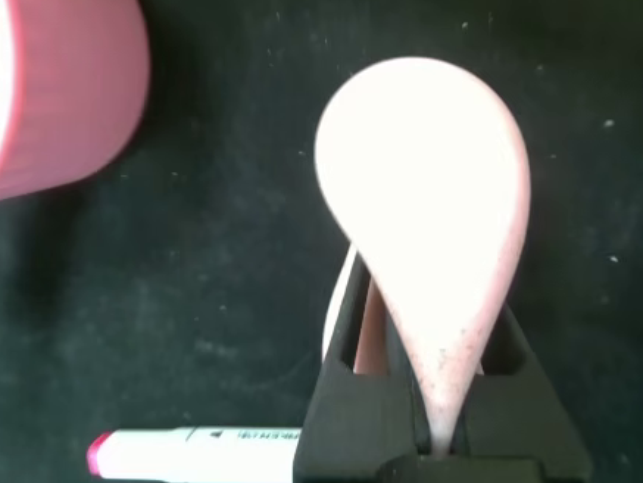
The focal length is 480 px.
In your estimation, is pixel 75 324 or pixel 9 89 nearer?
pixel 9 89

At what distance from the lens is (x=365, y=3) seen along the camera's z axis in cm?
12.4

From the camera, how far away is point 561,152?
122 millimetres

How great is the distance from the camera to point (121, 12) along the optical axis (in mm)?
130

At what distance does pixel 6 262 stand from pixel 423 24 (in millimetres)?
154

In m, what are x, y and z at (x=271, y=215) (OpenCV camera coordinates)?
(-0.014, -0.008, 0.146)

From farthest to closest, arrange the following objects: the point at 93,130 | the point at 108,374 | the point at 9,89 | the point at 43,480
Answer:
1. the point at 43,480
2. the point at 108,374
3. the point at 93,130
4. the point at 9,89

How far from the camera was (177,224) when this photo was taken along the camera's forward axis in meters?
0.154

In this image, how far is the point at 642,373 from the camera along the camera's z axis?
5.20 inches

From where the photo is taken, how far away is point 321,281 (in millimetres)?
148

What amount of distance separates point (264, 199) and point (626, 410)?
0.128m

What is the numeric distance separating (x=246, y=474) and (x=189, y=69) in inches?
4.94

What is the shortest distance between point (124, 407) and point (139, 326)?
0.113 ft

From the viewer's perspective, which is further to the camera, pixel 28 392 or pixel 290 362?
pixel 28 392

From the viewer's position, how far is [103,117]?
0.423ft

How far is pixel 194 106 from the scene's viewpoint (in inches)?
5.61

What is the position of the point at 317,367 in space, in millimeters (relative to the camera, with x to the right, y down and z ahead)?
(-1, 41, 157)
